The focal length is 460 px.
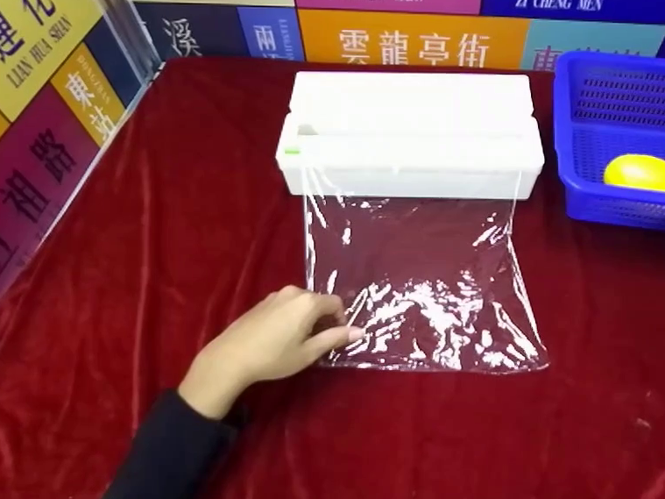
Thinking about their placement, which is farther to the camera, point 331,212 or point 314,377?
point 331,212

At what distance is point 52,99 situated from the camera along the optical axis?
0.74 m

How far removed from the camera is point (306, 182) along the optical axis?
1.924 feet

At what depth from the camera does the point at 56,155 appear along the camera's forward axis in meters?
0.75

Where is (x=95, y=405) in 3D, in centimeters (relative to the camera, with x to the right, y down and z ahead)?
(-24.5, 16.3, 53.6)

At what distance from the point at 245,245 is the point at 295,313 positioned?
0.20m

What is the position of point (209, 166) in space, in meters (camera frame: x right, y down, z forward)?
(-0.176, -0.121, 0.708)

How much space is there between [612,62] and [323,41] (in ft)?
1.55

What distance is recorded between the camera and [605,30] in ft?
2.26

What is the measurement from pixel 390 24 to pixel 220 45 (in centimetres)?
31.1

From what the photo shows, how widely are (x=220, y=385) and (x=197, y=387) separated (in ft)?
0.07

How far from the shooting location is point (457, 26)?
29.00 inches

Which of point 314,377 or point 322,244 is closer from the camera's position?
point 314,377

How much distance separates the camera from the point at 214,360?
1.380ft

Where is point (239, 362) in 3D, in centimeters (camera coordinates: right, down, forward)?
(-7.8, 9.7, 41.6)

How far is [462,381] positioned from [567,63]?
0.45 metres

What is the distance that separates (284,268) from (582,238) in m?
0.39

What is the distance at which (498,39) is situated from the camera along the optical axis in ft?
2.41

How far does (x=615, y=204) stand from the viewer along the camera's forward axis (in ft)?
1.68

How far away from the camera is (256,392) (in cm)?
51.2
